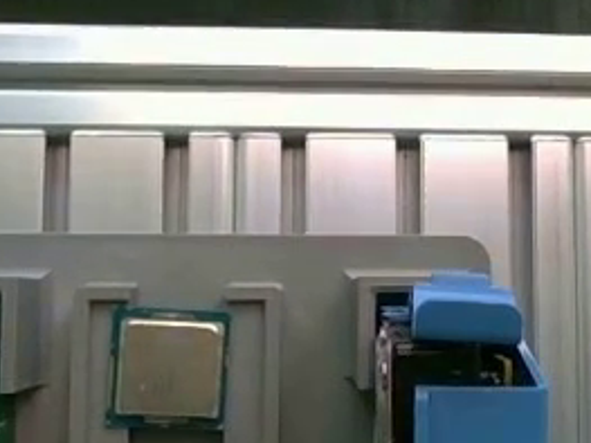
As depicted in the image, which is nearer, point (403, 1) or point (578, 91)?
point (578, 91)

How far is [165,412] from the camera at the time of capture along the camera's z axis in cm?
28.2

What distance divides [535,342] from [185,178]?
13.3cm

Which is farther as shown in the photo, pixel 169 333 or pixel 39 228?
pixel 39 228

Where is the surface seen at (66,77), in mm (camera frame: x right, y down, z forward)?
(-77, -49, 312)

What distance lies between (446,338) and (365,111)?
17.1 cm

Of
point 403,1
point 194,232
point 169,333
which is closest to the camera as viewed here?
point 169,333

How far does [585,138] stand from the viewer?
12.07 inches

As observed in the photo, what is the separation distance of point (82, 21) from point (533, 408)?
1.103 metres

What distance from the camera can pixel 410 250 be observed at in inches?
11.60

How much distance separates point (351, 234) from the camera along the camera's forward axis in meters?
0.296

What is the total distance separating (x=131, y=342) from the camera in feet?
0.932

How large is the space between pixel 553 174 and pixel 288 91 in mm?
97

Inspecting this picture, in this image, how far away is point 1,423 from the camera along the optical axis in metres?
0.288

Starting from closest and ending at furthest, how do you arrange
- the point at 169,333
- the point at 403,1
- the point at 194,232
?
the point at 169,333
the point at 194,232
the point at 403,1

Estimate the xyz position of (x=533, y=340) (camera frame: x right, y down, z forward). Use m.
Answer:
(0.083, 0.041, 0.302)

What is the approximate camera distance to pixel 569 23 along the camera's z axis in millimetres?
1146

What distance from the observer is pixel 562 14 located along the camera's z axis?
3.762 feet

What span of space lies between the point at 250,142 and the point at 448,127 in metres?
0.068

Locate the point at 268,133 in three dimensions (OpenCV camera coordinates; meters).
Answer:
(-0.009, -0.030, 0.308)

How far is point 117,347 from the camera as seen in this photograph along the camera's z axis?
0.933ft

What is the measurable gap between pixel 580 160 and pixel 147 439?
6.87 inches

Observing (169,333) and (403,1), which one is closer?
(169,333)
